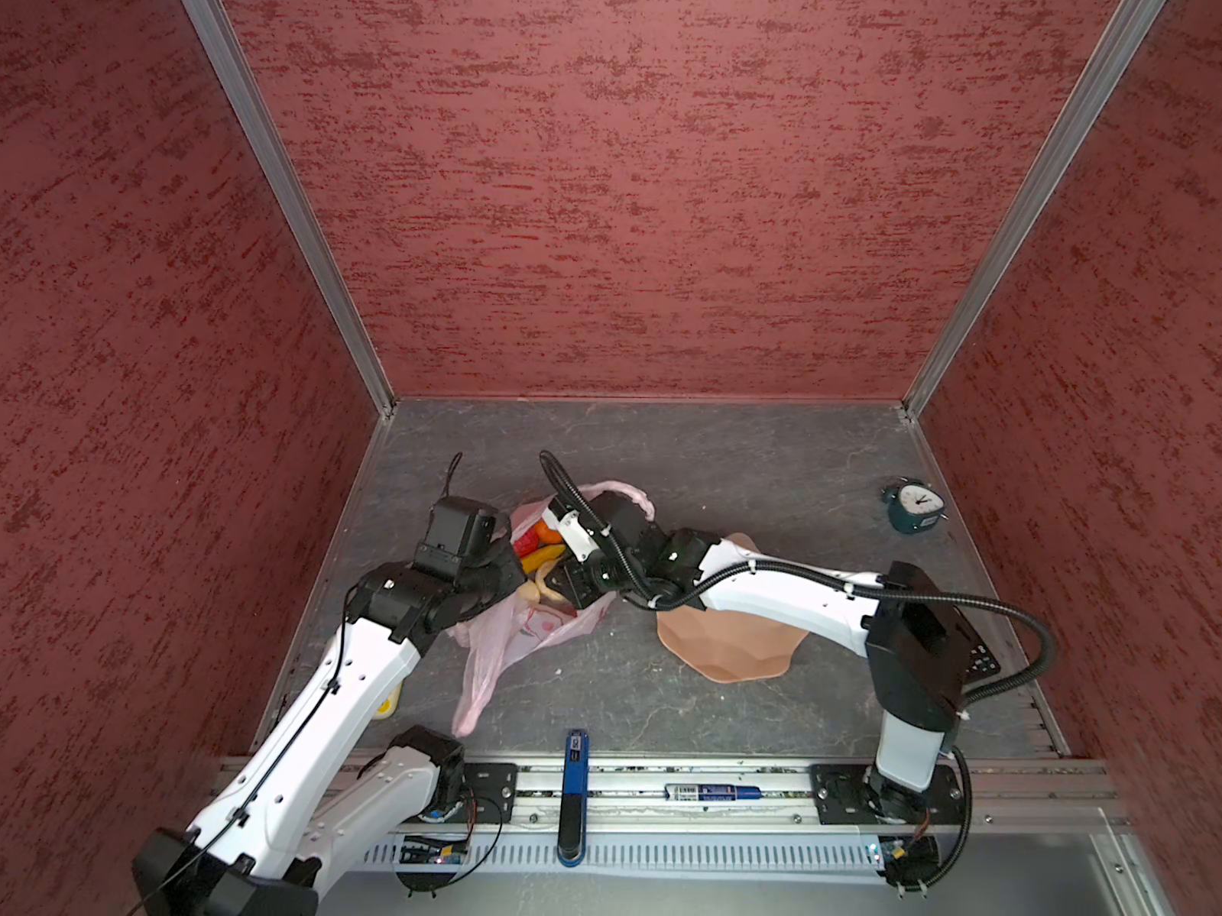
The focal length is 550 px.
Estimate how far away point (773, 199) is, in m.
0.91
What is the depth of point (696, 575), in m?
0.58
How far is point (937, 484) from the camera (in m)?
1.17
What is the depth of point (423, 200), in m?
0.92
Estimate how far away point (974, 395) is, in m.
1.08
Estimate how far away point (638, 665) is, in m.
0.87
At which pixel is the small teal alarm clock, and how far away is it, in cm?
(915, 506), 101.9 cm
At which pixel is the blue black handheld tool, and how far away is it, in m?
(571, 849), 0.672 m
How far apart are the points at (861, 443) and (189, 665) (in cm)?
119.6
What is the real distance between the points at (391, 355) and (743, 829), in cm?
106.4
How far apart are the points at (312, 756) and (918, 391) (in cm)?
126.0
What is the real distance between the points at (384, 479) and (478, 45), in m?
0.76
